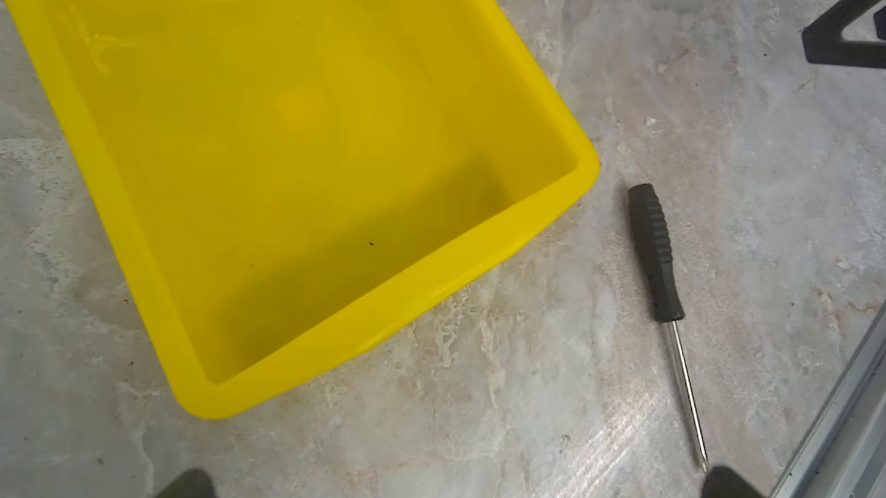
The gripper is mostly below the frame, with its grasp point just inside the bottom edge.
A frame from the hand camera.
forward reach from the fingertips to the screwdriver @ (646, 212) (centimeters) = 19.2
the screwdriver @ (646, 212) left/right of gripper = right
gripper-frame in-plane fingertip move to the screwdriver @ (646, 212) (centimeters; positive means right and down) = 10.9, 4.6
